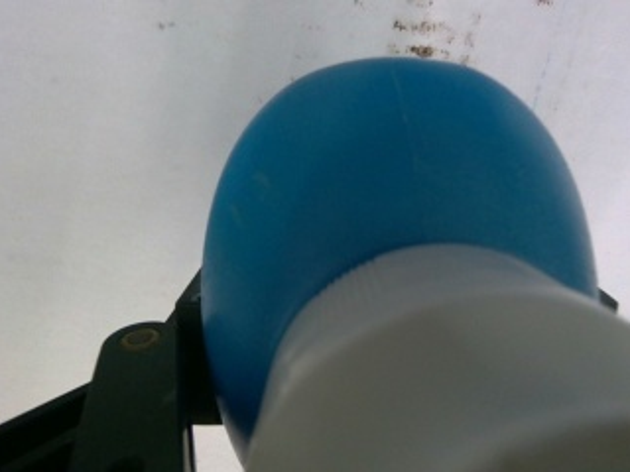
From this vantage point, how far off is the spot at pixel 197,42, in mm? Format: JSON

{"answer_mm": 197}

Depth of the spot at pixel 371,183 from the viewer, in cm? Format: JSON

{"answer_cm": 8.1}

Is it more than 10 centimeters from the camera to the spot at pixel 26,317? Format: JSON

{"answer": true}

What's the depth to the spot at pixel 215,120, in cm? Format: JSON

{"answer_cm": 20.5}

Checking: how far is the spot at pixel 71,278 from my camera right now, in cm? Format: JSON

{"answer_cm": 22.2}

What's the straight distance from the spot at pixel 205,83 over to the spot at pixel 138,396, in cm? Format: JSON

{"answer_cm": 16.4}

